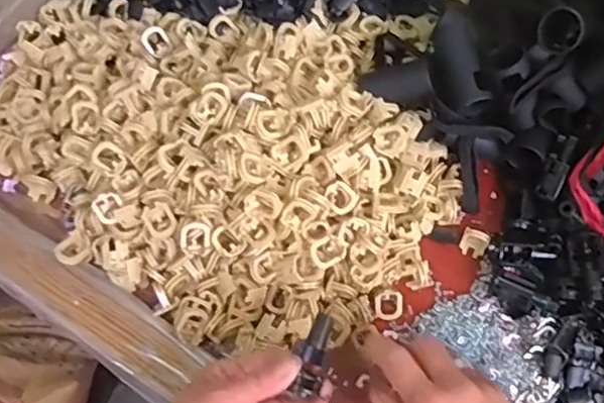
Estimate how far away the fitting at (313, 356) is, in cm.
36.9
